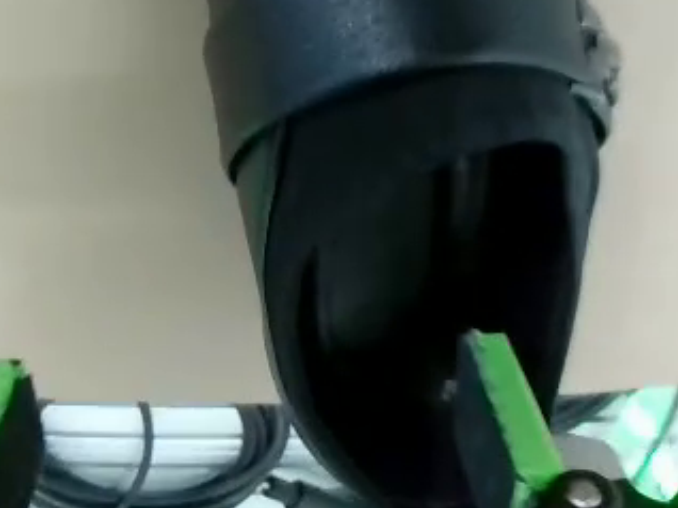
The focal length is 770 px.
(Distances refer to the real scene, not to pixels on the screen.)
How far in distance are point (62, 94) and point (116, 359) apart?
0.09 metres

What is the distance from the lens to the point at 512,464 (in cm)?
10.8

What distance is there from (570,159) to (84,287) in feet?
0.52

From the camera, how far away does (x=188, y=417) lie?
0.47 meters

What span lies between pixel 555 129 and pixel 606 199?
0.466 feet

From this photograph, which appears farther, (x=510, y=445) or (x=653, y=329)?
(x=653, y=329)

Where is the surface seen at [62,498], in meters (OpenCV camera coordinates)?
(-0.177, 0.164, 0.470)

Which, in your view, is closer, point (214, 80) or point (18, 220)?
point (214, 80)

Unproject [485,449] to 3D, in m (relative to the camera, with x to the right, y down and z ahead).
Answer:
(0.024, 0.032, 0.122)

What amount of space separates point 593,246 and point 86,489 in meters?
0.37

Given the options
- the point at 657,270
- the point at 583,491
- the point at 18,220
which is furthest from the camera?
the point at 657,270

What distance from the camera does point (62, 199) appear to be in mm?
208

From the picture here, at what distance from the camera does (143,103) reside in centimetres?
19.7

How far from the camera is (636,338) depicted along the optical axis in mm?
291

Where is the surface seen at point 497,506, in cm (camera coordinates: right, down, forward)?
(2.5, 3.9, 11.4)

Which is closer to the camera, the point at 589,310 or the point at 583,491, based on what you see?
the point at 583,491

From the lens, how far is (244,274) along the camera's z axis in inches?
9.25

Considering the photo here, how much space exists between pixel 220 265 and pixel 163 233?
0.02 meters

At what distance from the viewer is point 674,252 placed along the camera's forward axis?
26.8 centimetres

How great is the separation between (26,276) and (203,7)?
0.323 feet

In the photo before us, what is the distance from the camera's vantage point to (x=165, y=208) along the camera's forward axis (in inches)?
8.52

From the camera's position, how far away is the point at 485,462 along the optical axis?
0.12 metres

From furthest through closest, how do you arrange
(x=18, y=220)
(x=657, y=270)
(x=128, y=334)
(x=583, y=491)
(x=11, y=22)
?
(x=657, y=270)
(x=128, y=334)
(x=18, y=220)
(x=11, y=22)
(x=583, y=491)
